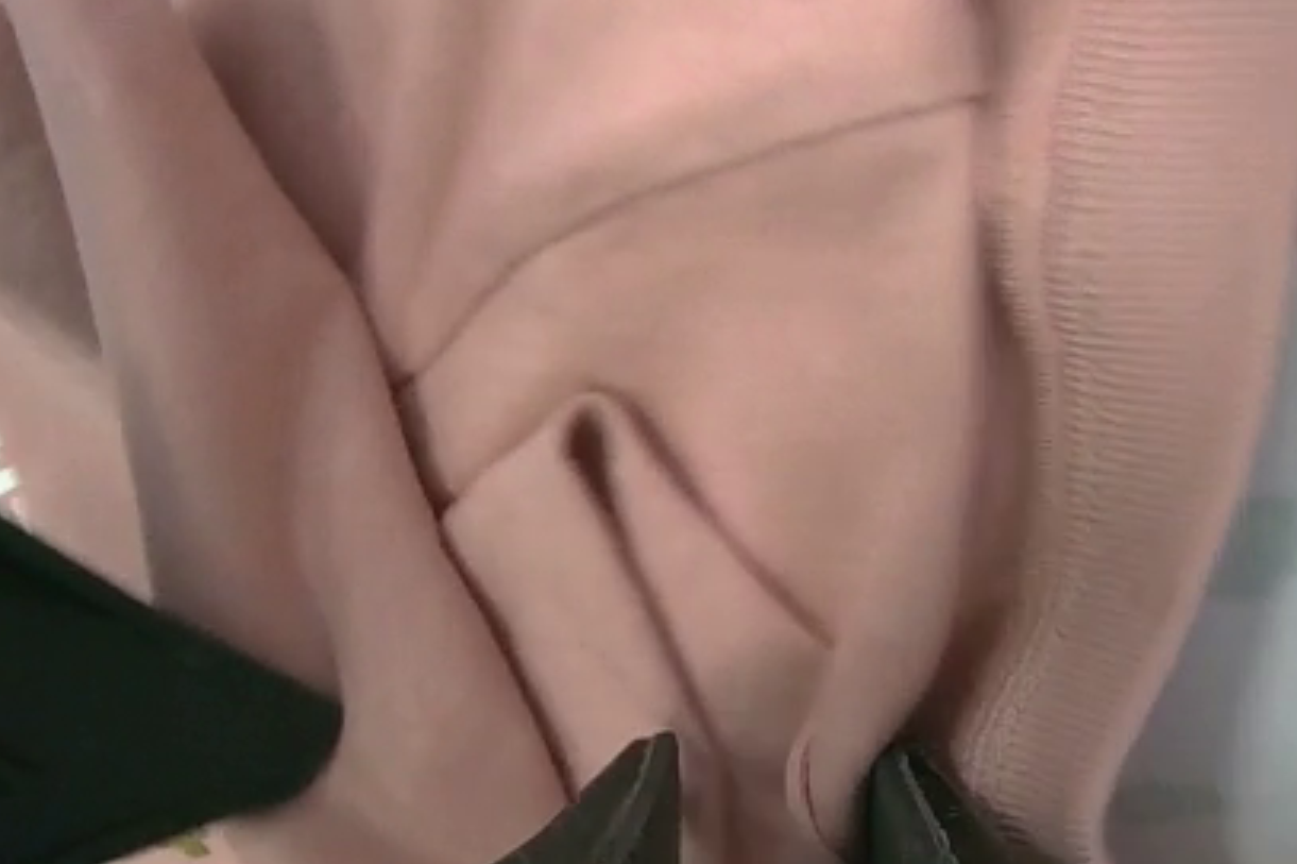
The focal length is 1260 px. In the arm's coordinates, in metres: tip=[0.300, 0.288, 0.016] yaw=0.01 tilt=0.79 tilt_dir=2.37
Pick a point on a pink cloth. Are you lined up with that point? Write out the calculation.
Pink cloth: at (613, 288)
Going straight down, the gripper lands at: (772, 769)
Offset right in the image ≈ -0.022 m
Offset up in the image ≈ 0.054 m
Image right, in the arm's axes = (cos(yaw), sin(yaw)) = (cos(0.01), sin(0.01)) = (1.000, 0.010)
Image up, in the arm's axes = (-sin(yaw), cos(yaw)) = (-0.010, 1.000)
Move = offset right × image right + offset up × image up = -0.022 × (1.000, 0.010) + 0.054 × (-0.010, 1.000) = (-0.023, 0.054) m
New position = tip + move = (0.300, 0.288) + (-0.023, 0.054) = (0.277, 0.342) m
Length of the move = √((-0.023)² + 0.054²) = 0.059 m
Lined up (within 0.02 m)? 0.059 ≥ 0.02, so no
